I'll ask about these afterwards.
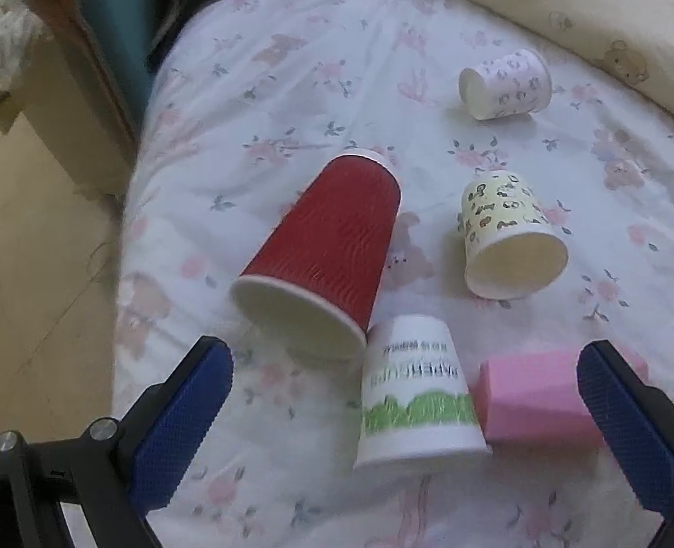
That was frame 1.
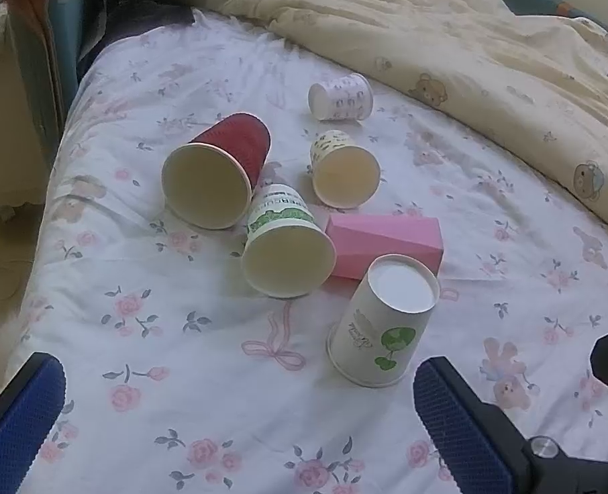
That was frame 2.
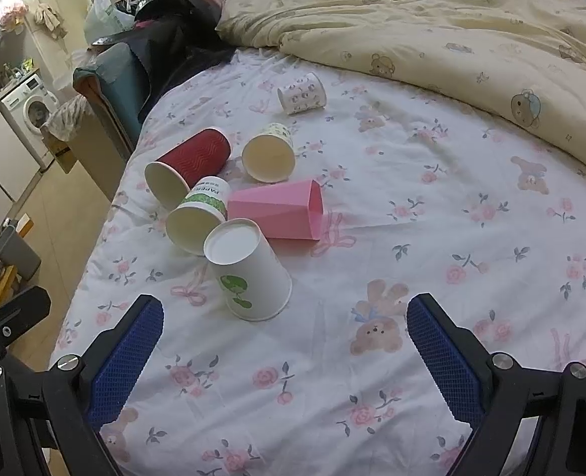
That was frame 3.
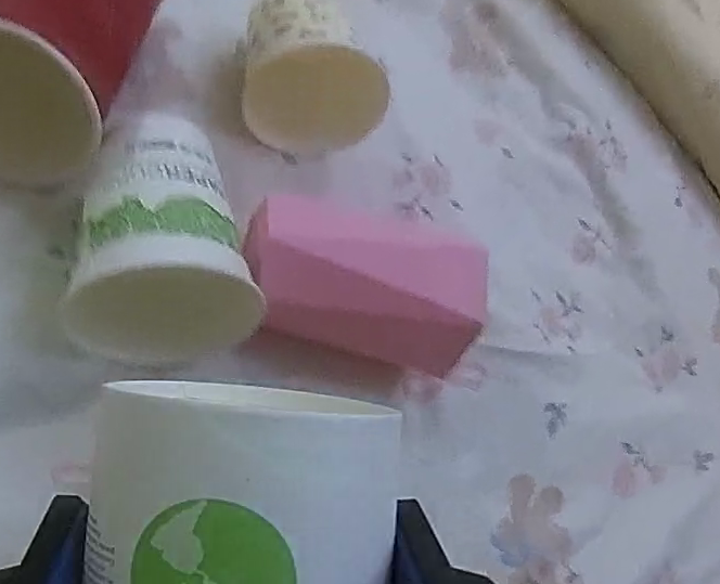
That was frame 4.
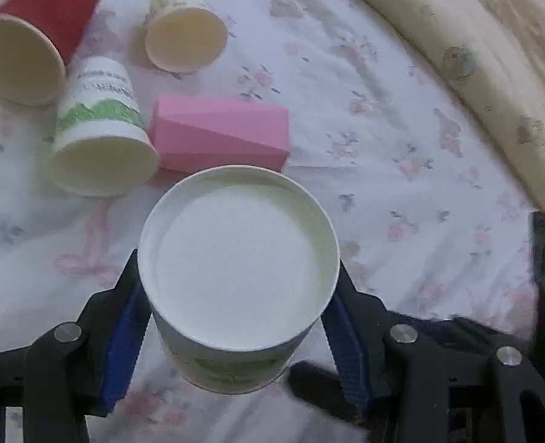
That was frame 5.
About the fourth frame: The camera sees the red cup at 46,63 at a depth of 21cm.
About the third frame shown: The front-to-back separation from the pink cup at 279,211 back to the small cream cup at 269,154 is 8cm.
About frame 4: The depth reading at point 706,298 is 45cm.
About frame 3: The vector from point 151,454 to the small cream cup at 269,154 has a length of 37cm.
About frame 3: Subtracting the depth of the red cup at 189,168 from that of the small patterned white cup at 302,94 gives 11cm.
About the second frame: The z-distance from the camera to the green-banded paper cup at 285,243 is 31cm.
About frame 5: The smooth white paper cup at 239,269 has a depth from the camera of 9cm.
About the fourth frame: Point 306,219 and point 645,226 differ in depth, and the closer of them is point 306,219.
